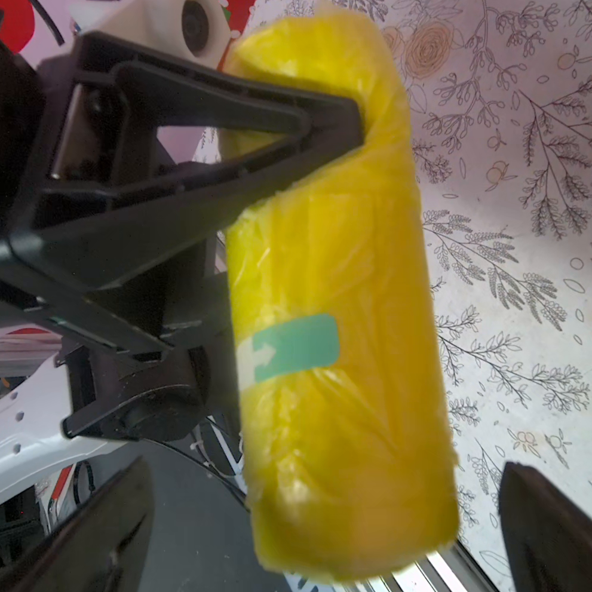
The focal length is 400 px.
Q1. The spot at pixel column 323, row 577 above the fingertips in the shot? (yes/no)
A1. no

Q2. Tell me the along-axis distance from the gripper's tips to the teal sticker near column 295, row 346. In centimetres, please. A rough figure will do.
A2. 2

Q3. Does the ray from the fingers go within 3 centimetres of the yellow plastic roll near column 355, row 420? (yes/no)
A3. yes

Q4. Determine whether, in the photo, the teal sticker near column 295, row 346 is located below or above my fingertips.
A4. above

